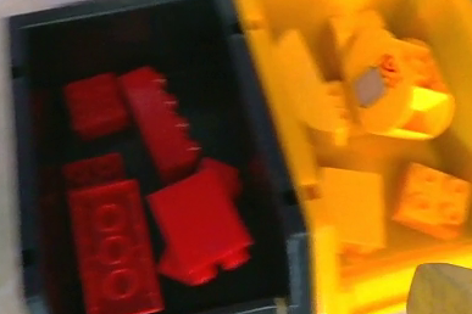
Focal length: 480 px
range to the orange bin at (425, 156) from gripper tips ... 9 in
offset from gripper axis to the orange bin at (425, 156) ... right by 6 in / down by 4 in
